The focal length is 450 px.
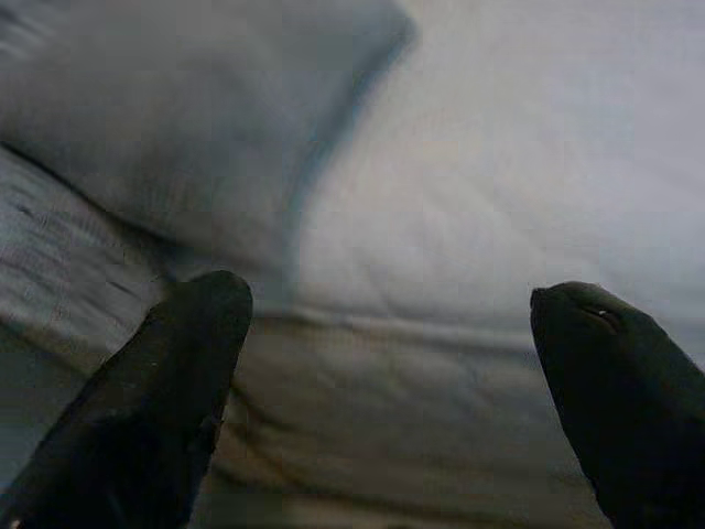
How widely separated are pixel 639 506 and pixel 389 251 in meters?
0.302

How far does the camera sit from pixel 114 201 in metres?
0.297

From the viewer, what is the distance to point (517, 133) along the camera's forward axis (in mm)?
413

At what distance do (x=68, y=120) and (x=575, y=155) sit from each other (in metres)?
0.383

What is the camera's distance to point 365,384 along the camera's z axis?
39.9cm

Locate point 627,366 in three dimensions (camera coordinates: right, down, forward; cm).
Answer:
(4.2, 1.6, 6.8)

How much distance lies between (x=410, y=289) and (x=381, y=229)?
0.186 feet

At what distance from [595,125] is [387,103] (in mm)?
215

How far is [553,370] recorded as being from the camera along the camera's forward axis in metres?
0.092

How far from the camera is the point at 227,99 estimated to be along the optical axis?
0.314 meters

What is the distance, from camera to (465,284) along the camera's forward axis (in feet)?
1.124

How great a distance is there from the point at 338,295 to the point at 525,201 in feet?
0.554

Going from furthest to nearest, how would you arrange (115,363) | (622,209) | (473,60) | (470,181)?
(473,60) → (470,181) → (622,209) → (115,363)

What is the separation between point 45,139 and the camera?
293mm

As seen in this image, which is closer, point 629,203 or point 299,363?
point 629,203

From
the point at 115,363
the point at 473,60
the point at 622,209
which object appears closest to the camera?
the point at 115,363

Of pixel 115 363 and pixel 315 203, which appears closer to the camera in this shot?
pixel 115 363

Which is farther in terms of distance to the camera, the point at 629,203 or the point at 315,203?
the point at 315,203

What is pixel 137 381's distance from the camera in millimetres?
61

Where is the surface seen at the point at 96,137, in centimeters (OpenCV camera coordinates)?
(-16.9, -8.2, 29.0)

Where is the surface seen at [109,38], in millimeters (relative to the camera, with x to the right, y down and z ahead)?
(-170, -156, 306)

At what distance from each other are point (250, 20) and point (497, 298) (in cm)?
28.6

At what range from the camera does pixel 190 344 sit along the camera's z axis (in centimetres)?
7.0
